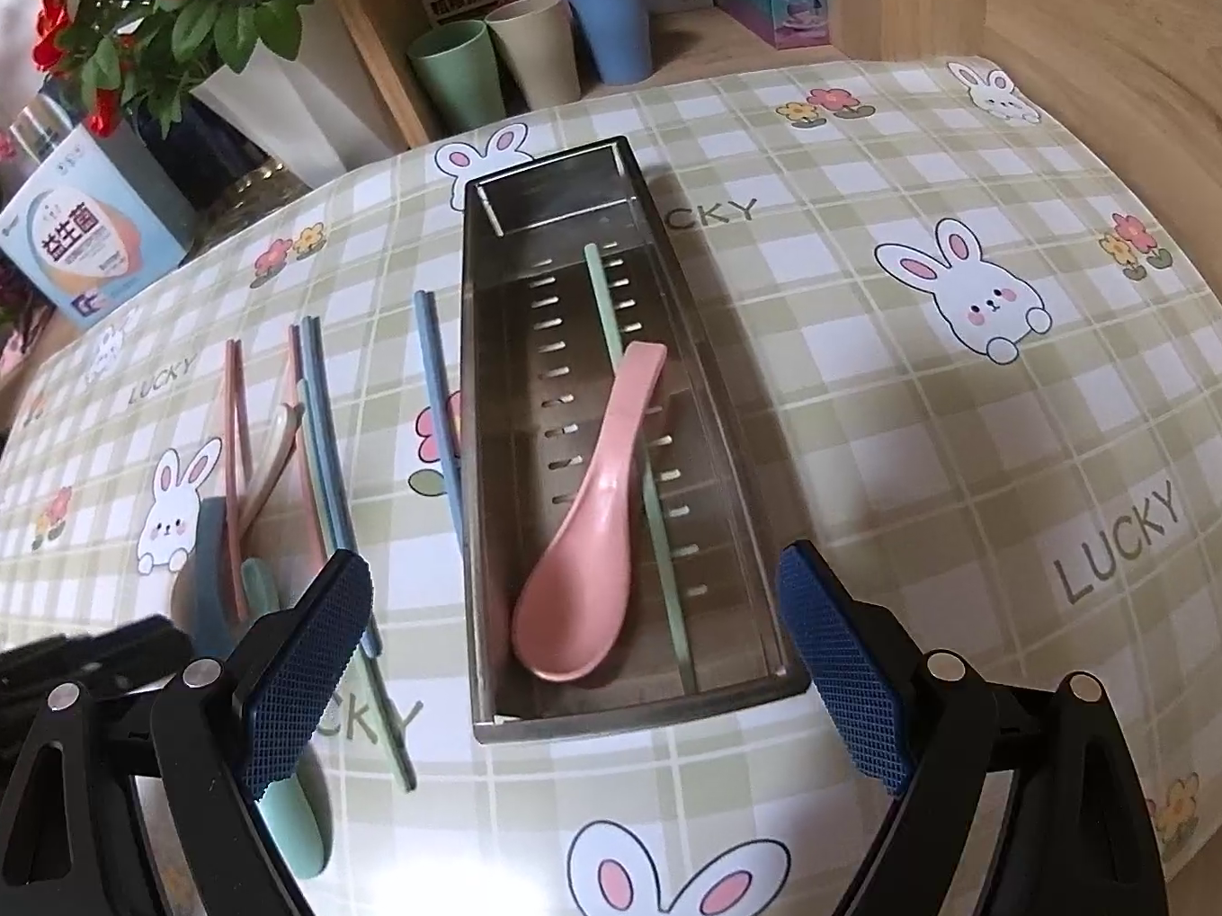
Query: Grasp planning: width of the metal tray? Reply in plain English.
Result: From the image, the width of the metal tray is estimated at 9.3 centimeters.
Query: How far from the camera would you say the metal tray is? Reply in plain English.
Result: Along the camera's viewing axis, the metal tray is 26.3 centimeters out.
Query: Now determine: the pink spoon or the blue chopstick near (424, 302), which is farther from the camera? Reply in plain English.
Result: Of the pink spoon and the blue chopstick near (424, 302), the more remote from the camera is the blue chopstick.
